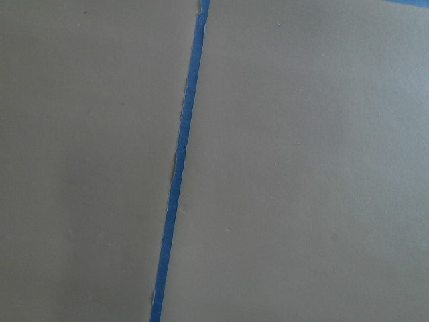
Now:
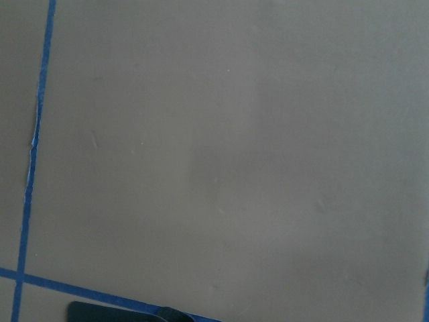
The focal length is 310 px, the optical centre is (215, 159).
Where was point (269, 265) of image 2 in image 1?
[28, 289]
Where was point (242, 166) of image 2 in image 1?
[4, 196]
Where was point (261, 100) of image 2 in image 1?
[22, 133]
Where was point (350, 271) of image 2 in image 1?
[98, 293]
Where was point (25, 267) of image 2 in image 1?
out of view
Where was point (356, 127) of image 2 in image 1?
[107, 166]
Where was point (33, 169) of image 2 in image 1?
out of view
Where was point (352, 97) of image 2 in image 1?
[104, 138]
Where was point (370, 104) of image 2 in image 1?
[119, 146]
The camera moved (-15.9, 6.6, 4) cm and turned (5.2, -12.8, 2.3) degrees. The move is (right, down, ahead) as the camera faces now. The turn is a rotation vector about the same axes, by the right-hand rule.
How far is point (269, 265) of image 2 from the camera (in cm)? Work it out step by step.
Same point in image 1: (28, 289)
Lens distortion: small
Without the rotation = (28, 289) rotated by (-5.2, 12.8, -2.3) degrees = (112, 314)
Parallax in x = 112 - 269 = -157 px
Pixels from centre = 112 - 215 = -103 px
Depth = (focal length × move right - pixels from centre × move ahead) / parallax = (310 × (-15.9) - (-103) × 4) / (-157) = (-4929 - (-412)) / (-157) = -4517 / (-157) = 28.8 cm
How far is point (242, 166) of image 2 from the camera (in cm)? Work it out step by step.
Same point in image 1: (4, 196)
Lens distortion: small
Without the rotation = (4, 196) rotated by (-5.2, 12.8, -2.3) degrees = (93, 226)
Parallax in x = 93 - 242 = -149 px
Pixels from centre = 93 - 215 = -122 px
Depth = (focal length × move right - pixels from centre × move ahead) / parallax = (310 × (-15.9) - (-122) × 4) / (-149) = (-4929 - (-488)) / (-149) = -4441 / (-149) = 29.8 cm
